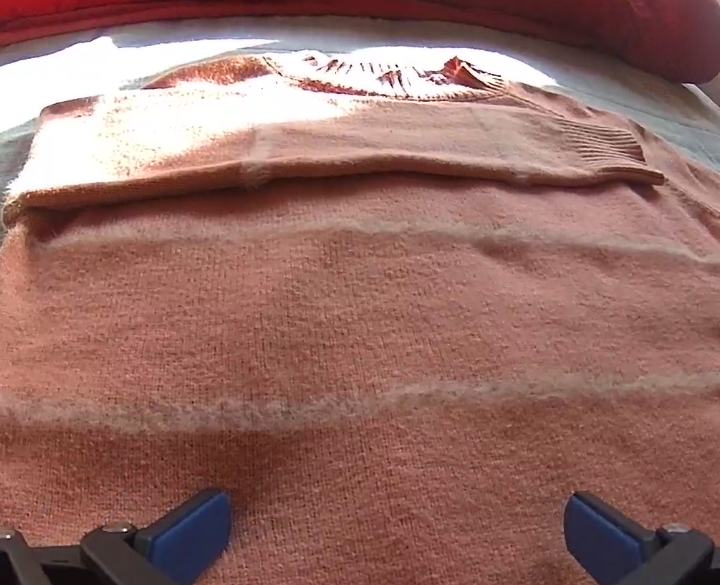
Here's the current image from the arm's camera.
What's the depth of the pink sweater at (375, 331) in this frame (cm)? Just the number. 19.3
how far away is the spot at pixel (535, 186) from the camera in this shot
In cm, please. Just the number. 29.6
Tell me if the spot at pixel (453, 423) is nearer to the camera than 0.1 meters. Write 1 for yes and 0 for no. 0
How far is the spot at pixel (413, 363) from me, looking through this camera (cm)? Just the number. 18.3
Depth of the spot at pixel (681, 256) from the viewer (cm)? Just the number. 26.4
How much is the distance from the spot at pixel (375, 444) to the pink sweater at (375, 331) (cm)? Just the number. 4.7
